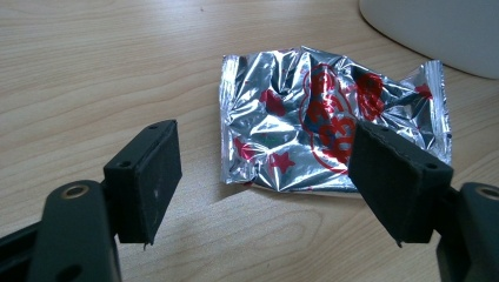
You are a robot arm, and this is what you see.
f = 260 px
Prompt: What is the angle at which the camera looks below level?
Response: 57 degrees

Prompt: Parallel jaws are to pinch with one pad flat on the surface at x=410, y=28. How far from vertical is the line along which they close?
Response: 89 degrees

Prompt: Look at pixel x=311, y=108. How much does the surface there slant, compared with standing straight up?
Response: 53 degrees

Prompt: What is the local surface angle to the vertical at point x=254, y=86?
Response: 71 degrees

